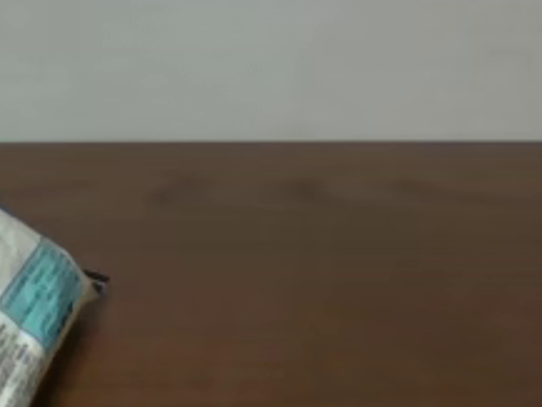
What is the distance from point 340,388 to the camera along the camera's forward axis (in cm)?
37.8

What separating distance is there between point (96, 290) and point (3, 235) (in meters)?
0.089

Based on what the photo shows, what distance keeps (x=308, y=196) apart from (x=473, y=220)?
10.0 centimetres

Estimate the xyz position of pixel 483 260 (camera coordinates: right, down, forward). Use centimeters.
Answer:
(11.6, 3.3, 49.1)

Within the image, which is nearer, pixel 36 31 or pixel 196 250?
pixel 196 250

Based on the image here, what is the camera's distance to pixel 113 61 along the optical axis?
579 millimetres

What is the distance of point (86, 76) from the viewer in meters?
0.581

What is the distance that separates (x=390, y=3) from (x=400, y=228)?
16.5 cm

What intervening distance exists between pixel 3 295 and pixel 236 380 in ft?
0.377

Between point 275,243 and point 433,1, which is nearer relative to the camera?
point 275,243

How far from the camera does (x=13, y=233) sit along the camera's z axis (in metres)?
0.353

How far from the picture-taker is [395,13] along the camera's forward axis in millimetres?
592

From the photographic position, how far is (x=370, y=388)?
1.247 ft

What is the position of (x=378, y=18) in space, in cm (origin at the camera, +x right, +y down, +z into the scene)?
(6.9, -12.5, 59.2)

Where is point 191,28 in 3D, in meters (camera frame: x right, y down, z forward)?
(-0.057, -0.121, 0.576)

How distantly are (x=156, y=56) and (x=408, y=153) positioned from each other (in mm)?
194

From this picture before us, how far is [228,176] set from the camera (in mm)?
569

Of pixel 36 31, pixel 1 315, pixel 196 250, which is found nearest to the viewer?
pixel 1 315

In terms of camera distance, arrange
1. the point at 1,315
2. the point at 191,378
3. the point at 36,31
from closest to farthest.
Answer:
the point at 1,315 < the point at 191,378 < the point at 36,31

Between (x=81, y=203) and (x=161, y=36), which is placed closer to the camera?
(x=81, y=203)

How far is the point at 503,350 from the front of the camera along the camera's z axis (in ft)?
1.357

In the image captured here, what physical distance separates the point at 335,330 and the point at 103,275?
124 mm

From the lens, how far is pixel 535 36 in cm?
61.3
